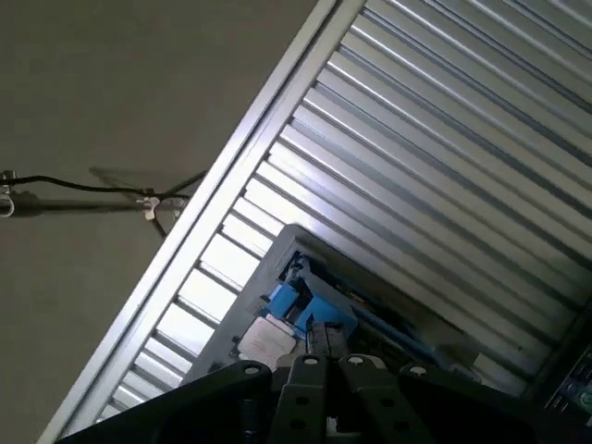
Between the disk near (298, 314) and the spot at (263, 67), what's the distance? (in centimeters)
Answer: 98.7 cm.
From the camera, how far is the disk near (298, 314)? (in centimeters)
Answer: 18.8 cm.
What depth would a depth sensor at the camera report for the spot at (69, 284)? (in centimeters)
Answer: 112.7 cm.
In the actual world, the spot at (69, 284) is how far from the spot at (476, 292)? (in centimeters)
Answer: 117.9 cm.
